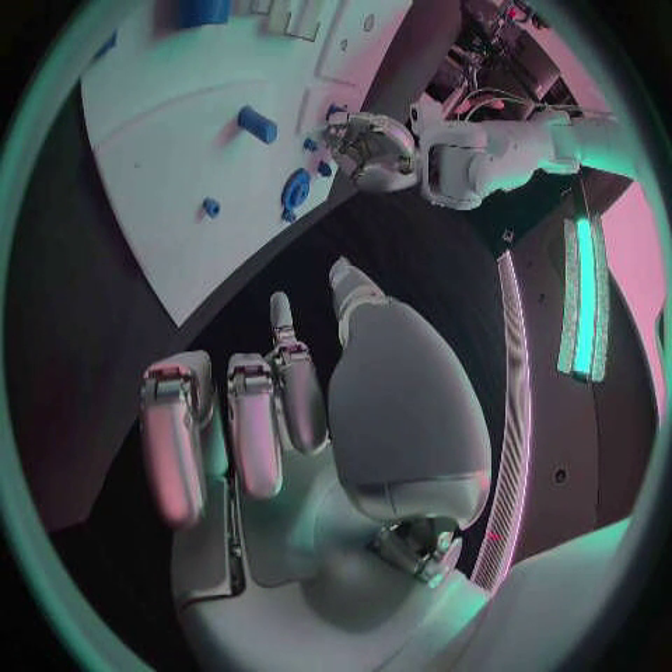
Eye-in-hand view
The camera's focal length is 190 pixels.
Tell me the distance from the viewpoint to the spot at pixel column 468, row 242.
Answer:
1671 millimetres, roughly.
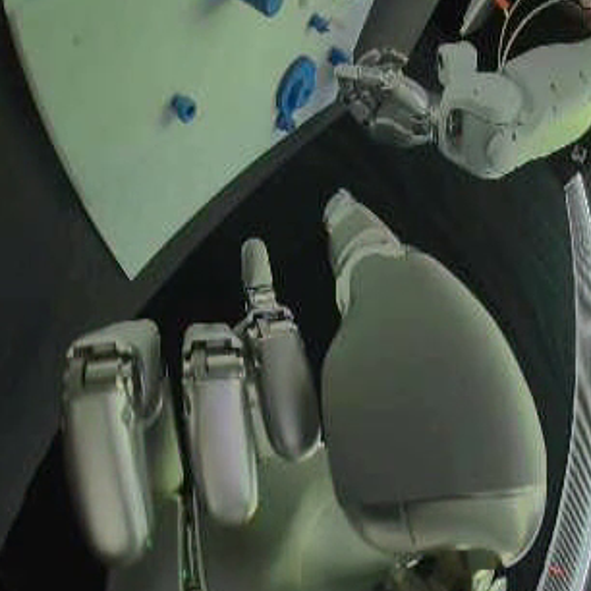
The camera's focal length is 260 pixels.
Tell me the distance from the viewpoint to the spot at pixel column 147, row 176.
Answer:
177 millimetres, roughly.
